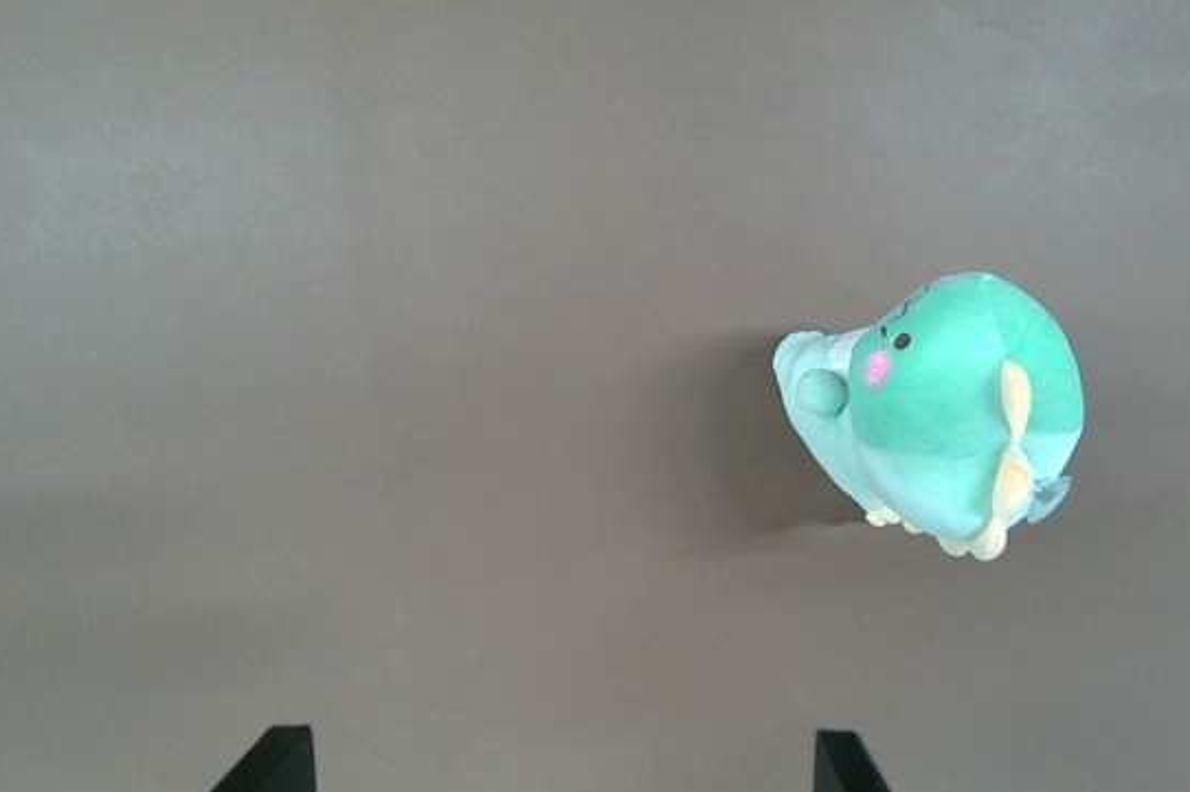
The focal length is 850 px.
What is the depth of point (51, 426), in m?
0.52
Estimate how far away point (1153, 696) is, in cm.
60.7
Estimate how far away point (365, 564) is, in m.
0.55
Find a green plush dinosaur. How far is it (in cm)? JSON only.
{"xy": [942, 409], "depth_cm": 37.2}
